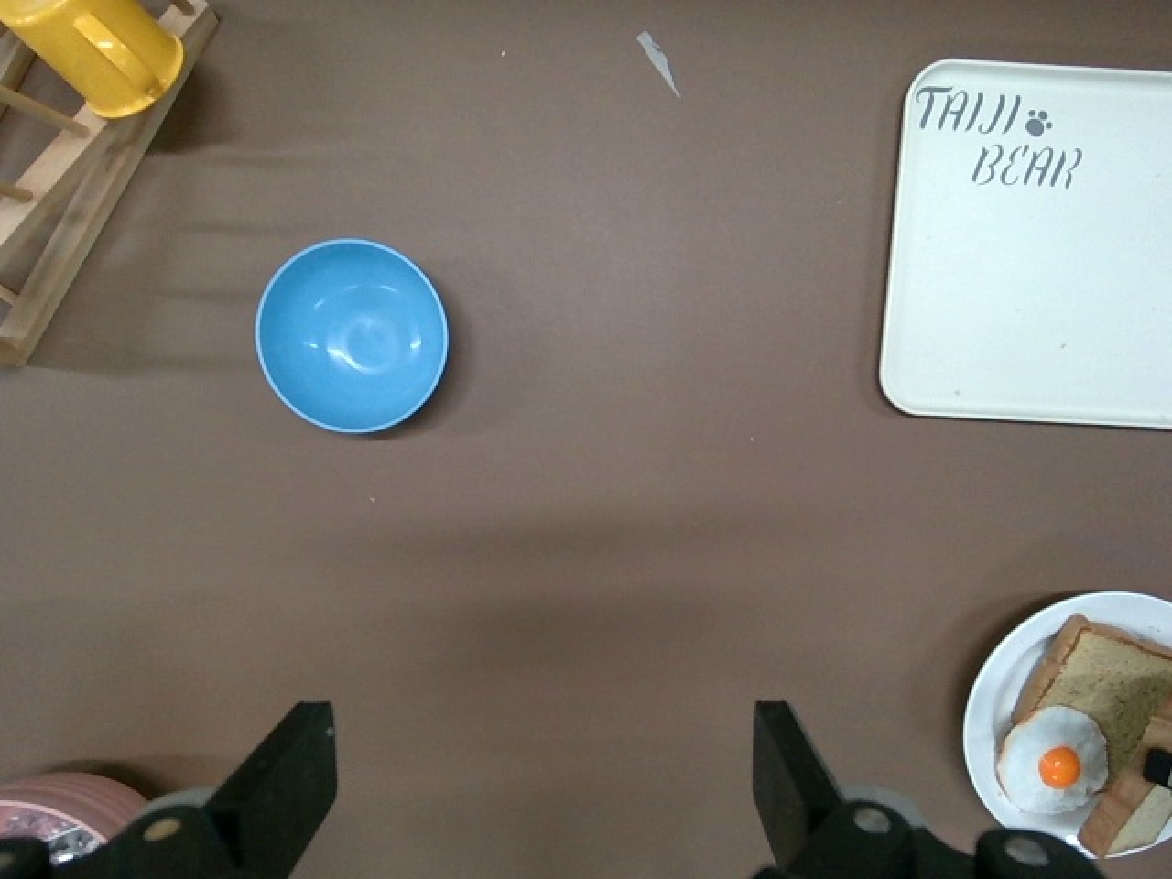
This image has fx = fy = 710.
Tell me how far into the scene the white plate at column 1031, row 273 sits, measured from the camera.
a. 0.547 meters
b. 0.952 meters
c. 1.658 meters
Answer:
a
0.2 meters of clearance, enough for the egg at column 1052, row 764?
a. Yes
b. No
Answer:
a
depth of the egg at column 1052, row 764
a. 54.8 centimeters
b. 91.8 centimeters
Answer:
a
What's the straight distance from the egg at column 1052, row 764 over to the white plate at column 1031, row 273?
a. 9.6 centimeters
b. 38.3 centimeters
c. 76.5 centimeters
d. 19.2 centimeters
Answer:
b
